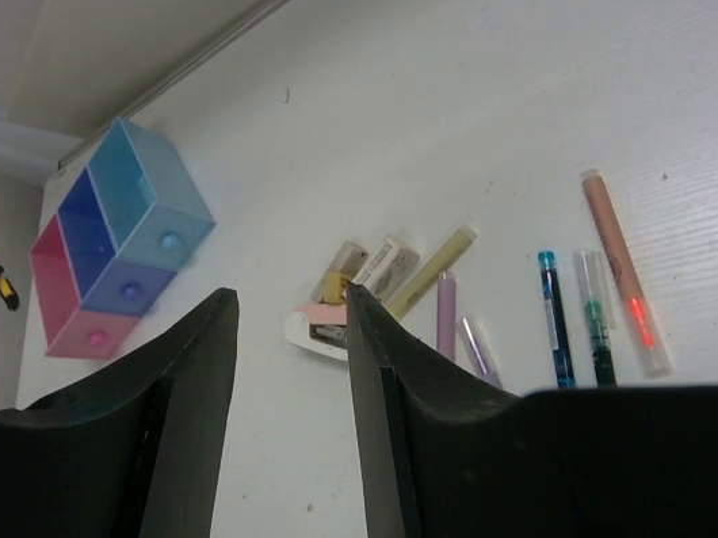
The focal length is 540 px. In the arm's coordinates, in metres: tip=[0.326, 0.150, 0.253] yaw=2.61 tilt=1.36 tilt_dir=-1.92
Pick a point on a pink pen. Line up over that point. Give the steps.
Pink pen: pixel (447, 279)
Spot straight below the gripper: (559, 382)
Gap right in the image: about -0.058 m
Gap up in the image: about 0.074 m
Image right, in the arm's axes = (cos(yaw), sin(yaw)) = (cos(2.61), sin(2.61)) = (-0.862, 0.507)
Image up, in the arm's axes = (-sin(yaw), cos(yaw)) = (-0.507, -0.862)
Move = gap right * image right + gap up * image up = -0.058 * (-0.862, 0.507) + 0.074 * (-0.507, -0.862) = (0.012, -0.093) m
Target = tip + move = (0.326, 0.150) + (0.012, -0.093) = (0.338, 0.057) m
Distance to move = sqrt(0.012^2 + (-0.093)^2) = 0.094 m
Lined up before the move (within 0.02 m)? 0.094 >= 0.02, so no
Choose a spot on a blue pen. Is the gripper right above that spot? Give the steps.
Blue pen: pixel (546, 258)
Spot straight below the gripper: (559, 382)
Gap right in the image: about 0.009 m (measured in the arm's xy plane; from this camera angle, the point appears left of the landing spot)
Gap up in the image: about 0.072 m
Image right, in the arm's axes = (cos(yaw), sin(yaw)) = (cos(2.61), sin(2.61)) = (-0.862, 0.507)
Image up, in the arm's axes = (-sin(yaw), cos(yaw)) = (-0.507, -0.862)
Move = gap right * image right + gap up * image up = 0.009 * (-0.862, 0.507) + 0.072 * (-0.507, -0.862) = (-0.044, -0.058) m
Target = tip + move = (0.326, 0.150) + (-0.044, -0.058) = (0.282, 0.092) m
Distance to move = sqrt((-0.044)^2 + (-0.058)^2) = 0.073 m
Lined up (within 0.02 m)? 0.073 >= 0.02, so no
